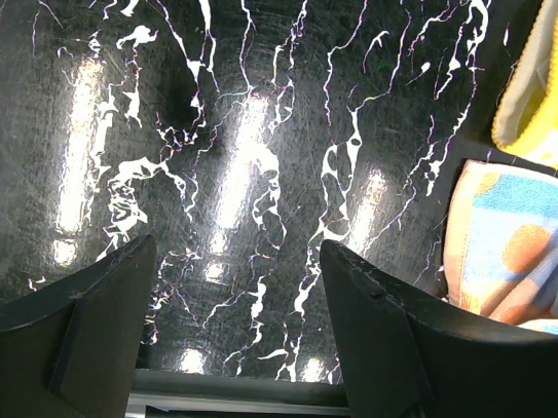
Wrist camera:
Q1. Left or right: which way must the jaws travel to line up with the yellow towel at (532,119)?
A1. right

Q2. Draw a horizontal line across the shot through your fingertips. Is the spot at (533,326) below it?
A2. yes

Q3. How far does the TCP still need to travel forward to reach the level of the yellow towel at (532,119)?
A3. approx. 4.9 inches

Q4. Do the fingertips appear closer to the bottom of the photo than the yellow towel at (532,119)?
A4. yes

